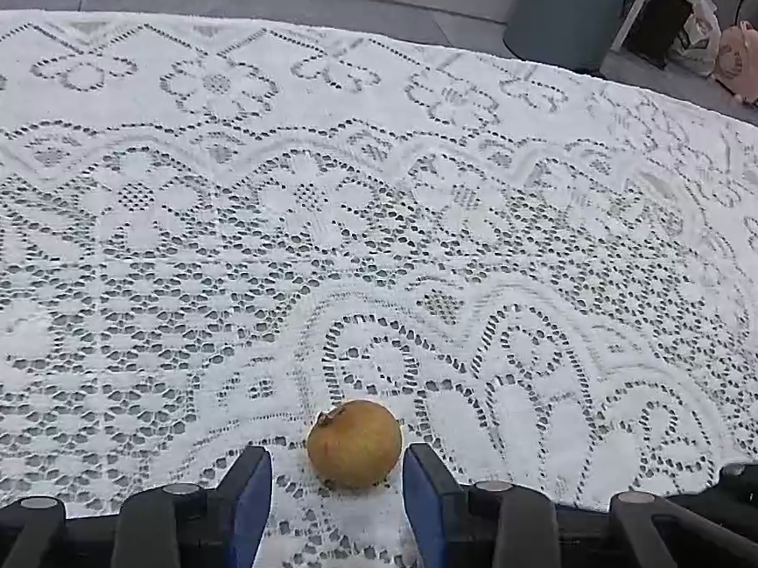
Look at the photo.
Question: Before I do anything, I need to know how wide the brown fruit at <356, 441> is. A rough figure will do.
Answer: around 3 cm

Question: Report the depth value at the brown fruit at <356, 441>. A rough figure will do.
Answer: around 18 cm

